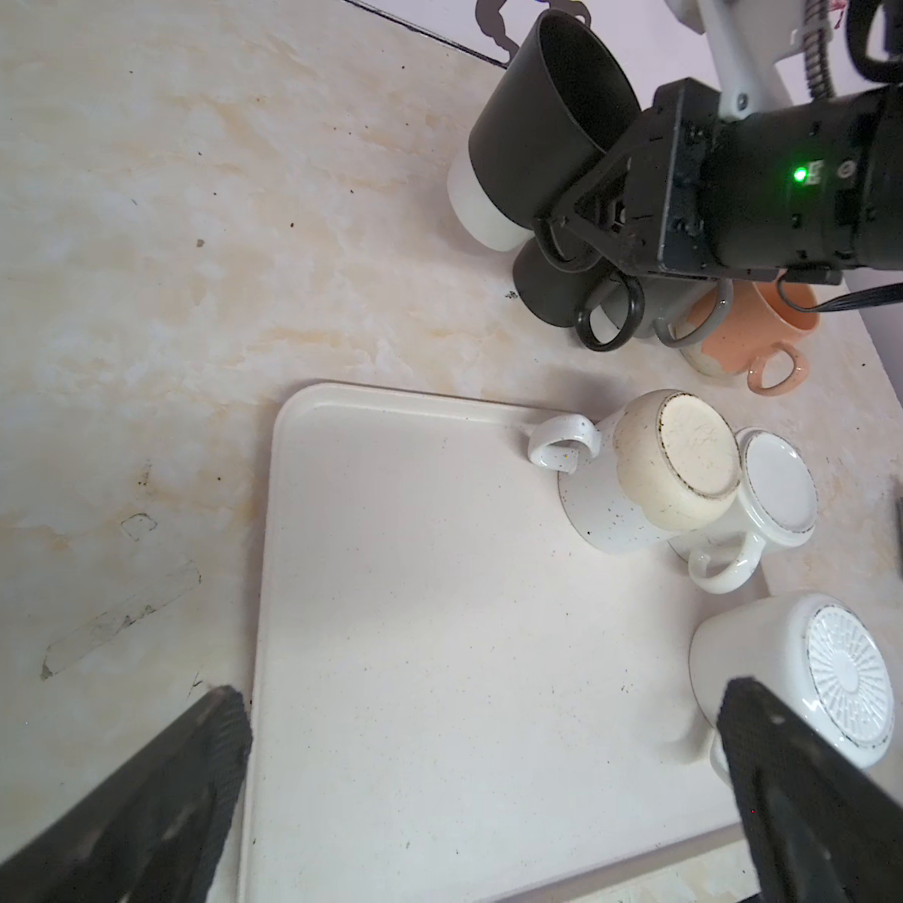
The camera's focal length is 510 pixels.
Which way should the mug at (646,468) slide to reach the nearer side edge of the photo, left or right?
right

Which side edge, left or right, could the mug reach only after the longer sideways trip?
left

